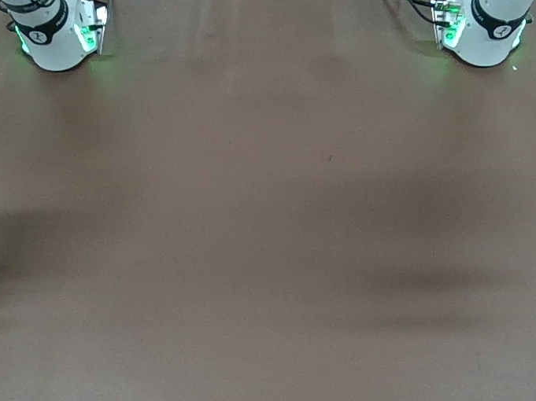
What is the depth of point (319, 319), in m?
1.067
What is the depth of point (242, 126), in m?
1.230
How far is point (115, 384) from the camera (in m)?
1.030
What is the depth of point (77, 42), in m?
1.253
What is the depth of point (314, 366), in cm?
103.4
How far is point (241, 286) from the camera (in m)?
1.097
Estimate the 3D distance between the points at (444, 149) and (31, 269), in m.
0.959
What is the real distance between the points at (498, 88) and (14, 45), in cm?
120.5
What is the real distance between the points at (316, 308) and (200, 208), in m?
0.338
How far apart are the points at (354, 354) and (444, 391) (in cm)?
18.4
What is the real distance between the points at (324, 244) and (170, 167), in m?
0.395
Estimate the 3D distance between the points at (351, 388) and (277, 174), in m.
0.489
